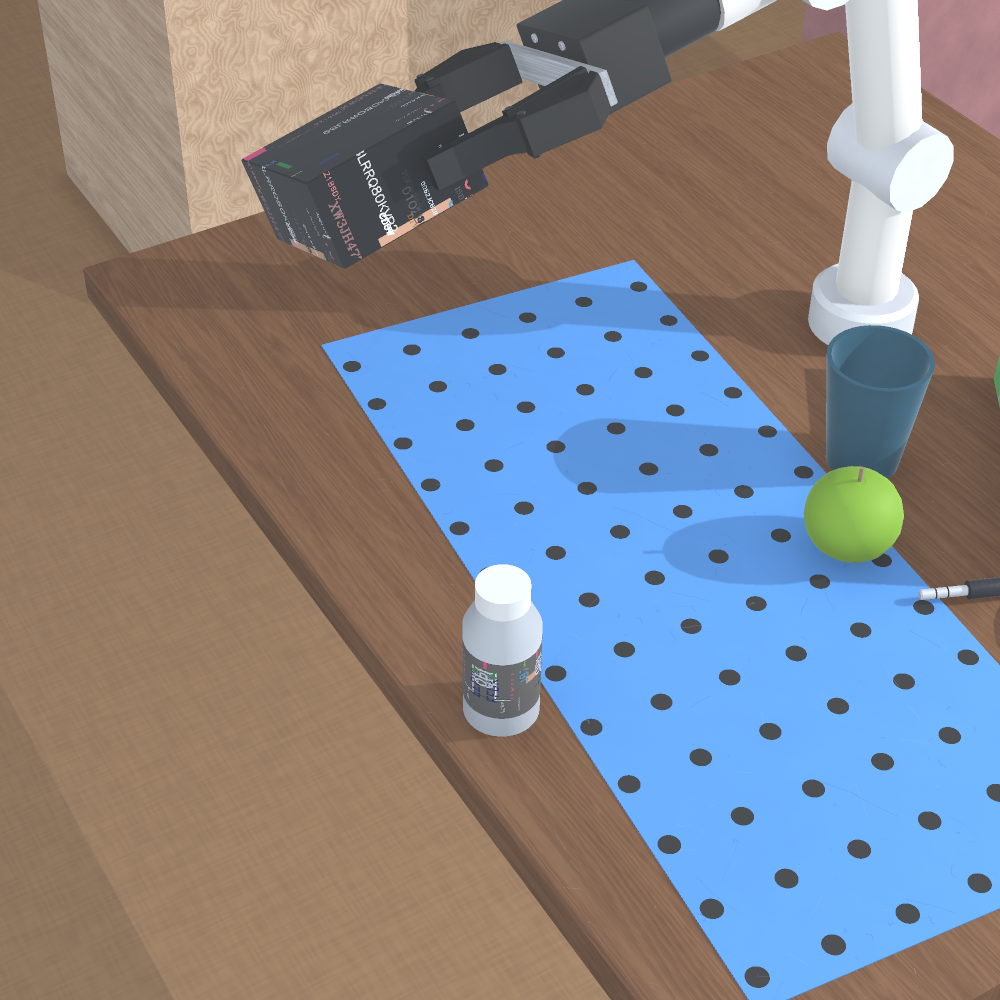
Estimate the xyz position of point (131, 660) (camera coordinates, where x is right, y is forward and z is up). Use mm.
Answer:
(-428, 2175, -186)

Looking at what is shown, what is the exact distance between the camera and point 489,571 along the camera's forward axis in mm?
999

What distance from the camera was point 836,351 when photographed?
1.18m

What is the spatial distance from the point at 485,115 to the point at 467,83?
5.295ft

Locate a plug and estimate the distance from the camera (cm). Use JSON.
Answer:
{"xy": [966, 590], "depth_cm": 111.8}

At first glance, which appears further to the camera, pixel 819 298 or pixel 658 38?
pixel 819 298

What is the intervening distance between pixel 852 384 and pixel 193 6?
1382 millimetres

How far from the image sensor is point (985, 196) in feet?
4.76

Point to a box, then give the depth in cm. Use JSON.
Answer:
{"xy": [359, 174], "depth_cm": 93.1}

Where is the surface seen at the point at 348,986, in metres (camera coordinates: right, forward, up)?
(-0.150, 1.854, -0.482)

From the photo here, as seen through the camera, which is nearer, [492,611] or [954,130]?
[492,611]

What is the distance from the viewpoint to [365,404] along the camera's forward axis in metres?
1.25

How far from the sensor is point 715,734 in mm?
1044

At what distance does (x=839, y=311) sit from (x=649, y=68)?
0.35 metres

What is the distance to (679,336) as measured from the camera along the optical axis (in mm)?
1314

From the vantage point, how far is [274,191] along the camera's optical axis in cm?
97.2

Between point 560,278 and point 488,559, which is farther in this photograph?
point 560,278

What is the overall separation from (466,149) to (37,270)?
1.93m

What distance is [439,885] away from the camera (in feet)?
6.38
